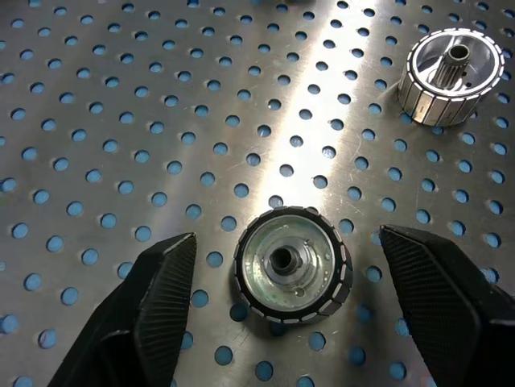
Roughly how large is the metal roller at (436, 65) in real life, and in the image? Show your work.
True span ≈ 3.6 cm
Edge pixels: (413, 46), (479, 101)
Span in pixels = √((479 - 413)² + (101 - 46)²) = 86 px
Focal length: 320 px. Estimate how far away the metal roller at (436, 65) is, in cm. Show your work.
Depth = focal length × true span / span in pixels = 320 × 3.6 / 86 = 13.4 cm
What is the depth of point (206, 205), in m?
0.132
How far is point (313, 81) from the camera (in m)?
0.158
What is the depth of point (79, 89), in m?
0.156
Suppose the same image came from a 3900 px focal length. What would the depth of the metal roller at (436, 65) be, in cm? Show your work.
Depth = focal length × true span / span in pixels = 3900 × 3.6 / 86 = 163.3 cm
